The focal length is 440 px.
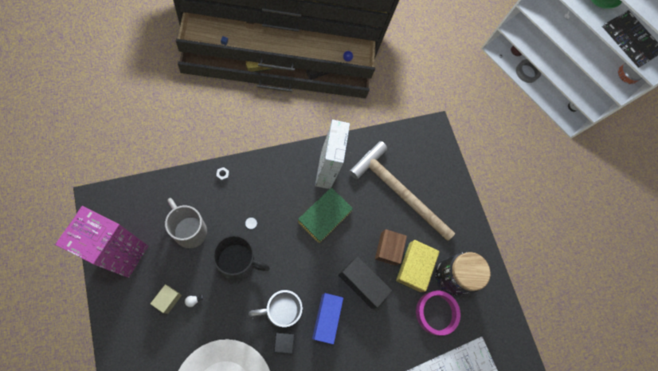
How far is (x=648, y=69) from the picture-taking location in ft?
5.169

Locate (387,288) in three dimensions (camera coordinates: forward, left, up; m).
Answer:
(0.941, -0.124, -0.218)

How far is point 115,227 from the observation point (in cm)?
74.7

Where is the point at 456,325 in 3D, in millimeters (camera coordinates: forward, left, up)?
(970, -279, -306)

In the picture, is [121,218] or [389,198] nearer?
[121,218]

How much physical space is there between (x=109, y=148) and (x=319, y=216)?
106.5cm

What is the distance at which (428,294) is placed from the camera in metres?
0.982

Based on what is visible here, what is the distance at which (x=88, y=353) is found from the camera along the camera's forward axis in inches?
56.70

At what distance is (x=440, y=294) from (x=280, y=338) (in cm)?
36.5

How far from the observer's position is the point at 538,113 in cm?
199.0

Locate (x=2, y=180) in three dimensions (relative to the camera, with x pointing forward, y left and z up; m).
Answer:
(1.565, 1.170, 0.017)

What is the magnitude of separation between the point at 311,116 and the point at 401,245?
0.957 metres

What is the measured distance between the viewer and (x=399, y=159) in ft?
3.604

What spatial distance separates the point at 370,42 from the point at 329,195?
41.52 inches

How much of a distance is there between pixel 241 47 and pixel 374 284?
1.200 metres

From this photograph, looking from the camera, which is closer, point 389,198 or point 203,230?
point 203,230

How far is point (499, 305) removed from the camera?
1.023 m

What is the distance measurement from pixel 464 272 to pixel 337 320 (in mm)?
281

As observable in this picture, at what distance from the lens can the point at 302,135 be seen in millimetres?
1790

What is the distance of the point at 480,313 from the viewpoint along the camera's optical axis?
1.010 metres
